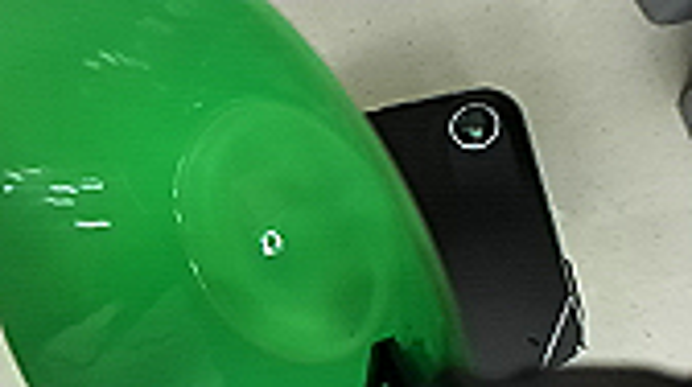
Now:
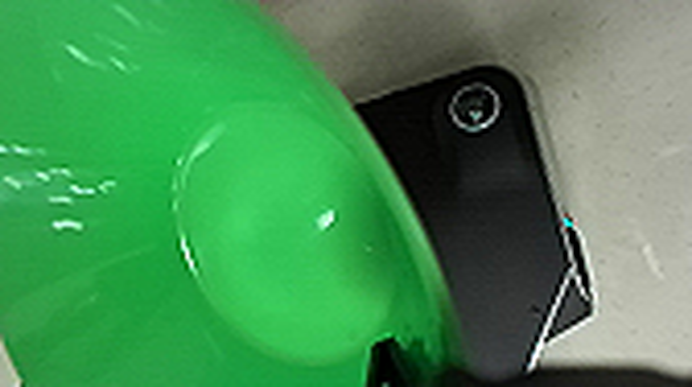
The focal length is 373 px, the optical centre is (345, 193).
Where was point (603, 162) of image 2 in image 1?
[576, 204]
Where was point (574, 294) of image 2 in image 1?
[572, 322]
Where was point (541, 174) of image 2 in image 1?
[541, 197]
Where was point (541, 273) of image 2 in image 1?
[541, 299]
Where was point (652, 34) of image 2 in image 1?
[619, 90]
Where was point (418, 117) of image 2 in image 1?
[415, 132]
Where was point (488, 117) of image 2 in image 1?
[487, 137]
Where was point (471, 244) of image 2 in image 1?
[467, 266]
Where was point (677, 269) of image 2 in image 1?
[645, 314]
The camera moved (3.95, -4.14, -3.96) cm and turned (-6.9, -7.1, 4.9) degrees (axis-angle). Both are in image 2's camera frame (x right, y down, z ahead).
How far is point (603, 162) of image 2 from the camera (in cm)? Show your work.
Match in image 1: (576, 204)
Lens distortion: small
Corrected for the turn = (576, 204) rotated by (6.9, 7.1, -4.9) degrees = (646, 134)
Parallax in x = 646 - 603 = 43 px
Pixels from centre = 646 - 345 = 301 px
Depth = (focal length × move right - pixels from centre × move ahead) / parallax = (373 × 3.95 - 301 × (-3.96)) / 43 = (1473.35 - (-1191.96)) / 43 = 2665.31 / 43 = 62.0 cm
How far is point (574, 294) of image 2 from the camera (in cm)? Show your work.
Match in image 1: (572, 322)
Lens distortion: small
Corrected for the turn = (572, 322) rotated by (6.9, 7.1, -4.9) degrees = (641, 260)
Parallax in x = 641 - 574 = 67 px
Pixels from centre = 641 - 345 = 296 px
Depth = (focal length × move right - pixels from centre × move ahead) / parallax = (373 × 3.95 - 296 × (-3.96)) / 67 = (1473.35 - (-1172.16)) / 67 = 2645.51 / 67 = 39.5 cm
